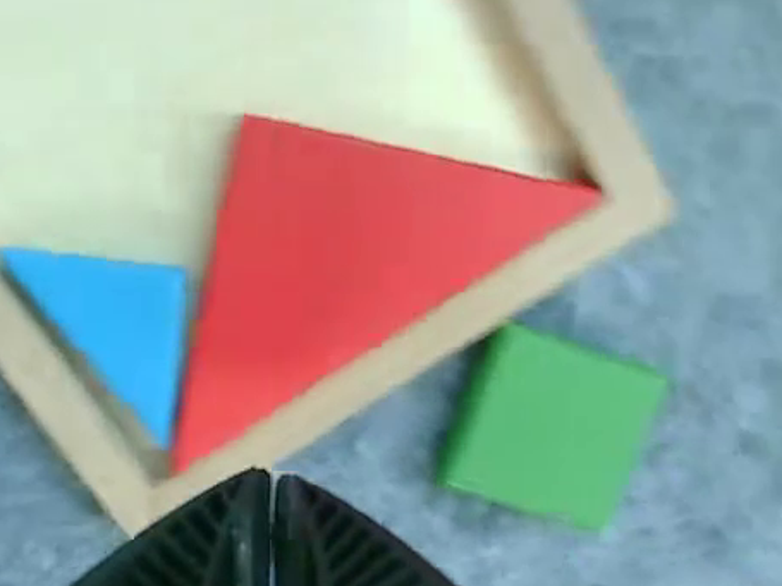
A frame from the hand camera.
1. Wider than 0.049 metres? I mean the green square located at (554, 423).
Nope
